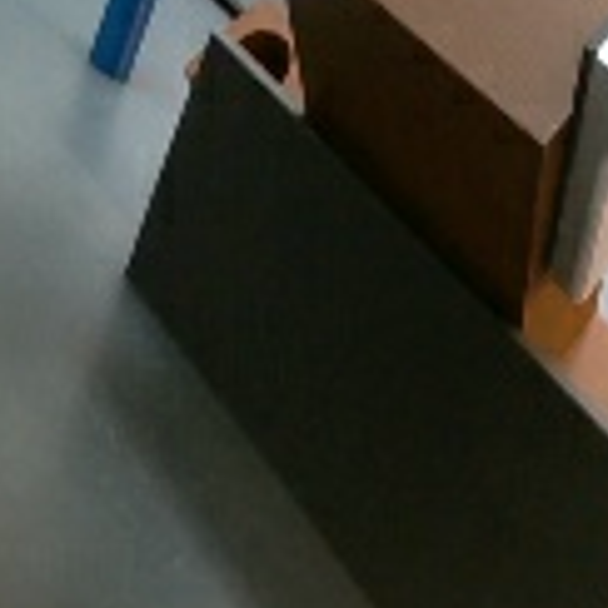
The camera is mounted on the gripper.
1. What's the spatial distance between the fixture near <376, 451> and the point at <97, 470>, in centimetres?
About 5.0 cm.
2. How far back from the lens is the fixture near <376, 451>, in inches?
5.9 in, roughly.
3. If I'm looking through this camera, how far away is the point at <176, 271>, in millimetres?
Depth: 181 mm.
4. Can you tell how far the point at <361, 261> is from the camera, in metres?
0.151 m or so.
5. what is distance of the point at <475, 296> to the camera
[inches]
It's 5.4 in away.
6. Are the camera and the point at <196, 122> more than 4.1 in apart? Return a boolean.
True
